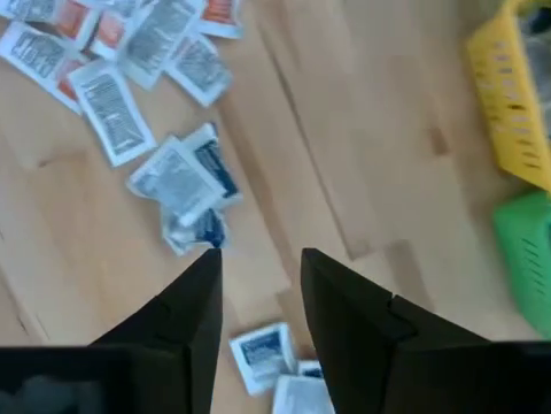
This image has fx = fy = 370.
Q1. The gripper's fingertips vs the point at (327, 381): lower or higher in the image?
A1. higher

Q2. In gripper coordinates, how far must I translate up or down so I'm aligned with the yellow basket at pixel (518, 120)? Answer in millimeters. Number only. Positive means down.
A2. -29

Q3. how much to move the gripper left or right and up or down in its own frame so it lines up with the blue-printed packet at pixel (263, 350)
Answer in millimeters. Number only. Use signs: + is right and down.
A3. 10, 134

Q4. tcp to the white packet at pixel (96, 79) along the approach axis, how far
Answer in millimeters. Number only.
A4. 150

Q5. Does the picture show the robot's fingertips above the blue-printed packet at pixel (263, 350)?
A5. yes

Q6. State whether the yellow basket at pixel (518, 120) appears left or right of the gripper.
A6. right

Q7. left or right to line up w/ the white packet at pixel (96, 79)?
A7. left

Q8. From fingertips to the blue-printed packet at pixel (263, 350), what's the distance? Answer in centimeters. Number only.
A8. 17.9

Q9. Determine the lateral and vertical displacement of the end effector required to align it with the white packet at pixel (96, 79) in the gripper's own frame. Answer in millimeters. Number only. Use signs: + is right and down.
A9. -97, -48

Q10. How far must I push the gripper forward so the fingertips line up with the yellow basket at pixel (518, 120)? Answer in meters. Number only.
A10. 0.114

